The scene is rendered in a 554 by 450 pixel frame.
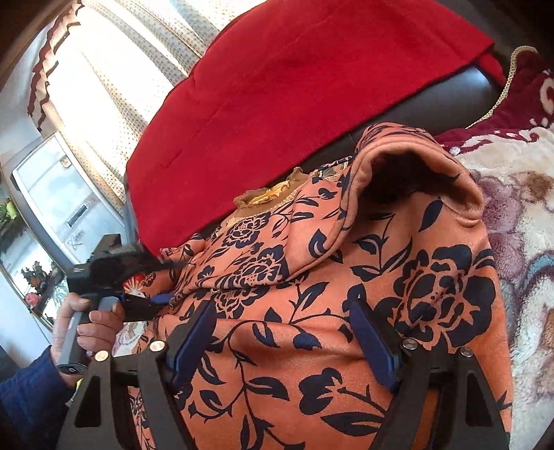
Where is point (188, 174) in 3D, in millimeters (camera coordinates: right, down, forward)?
(-220, -129, 492)

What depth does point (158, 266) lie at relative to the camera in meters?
0.258

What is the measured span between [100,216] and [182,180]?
43.05 inches

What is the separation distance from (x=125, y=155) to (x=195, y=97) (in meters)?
0.835

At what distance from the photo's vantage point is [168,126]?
1.715ft

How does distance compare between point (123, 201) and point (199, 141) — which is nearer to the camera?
point (199, 141)

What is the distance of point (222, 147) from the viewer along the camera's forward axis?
1.389 ft

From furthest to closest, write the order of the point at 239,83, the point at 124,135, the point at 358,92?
the point at 124,135 > the point at 239,83 > the point at 358,92

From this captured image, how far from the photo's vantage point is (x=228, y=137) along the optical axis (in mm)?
410

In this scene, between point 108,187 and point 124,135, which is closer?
point 124,135

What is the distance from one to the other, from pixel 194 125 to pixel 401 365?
56.1 cm

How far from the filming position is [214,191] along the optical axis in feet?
1.535

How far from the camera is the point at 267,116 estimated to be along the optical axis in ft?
1.172

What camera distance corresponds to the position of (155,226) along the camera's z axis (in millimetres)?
617

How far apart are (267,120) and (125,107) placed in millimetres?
982

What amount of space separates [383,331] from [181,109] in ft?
2.080

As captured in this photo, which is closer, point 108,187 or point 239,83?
point 239,83

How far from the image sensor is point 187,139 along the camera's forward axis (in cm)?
47.8

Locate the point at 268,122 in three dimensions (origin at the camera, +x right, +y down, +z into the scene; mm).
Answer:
(-16, -188, 360)

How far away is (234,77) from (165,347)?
1.604 feet

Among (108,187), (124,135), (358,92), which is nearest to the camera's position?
(358,92)

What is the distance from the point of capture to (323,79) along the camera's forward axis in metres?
0.291

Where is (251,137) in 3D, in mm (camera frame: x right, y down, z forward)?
(-49, -169, 383)
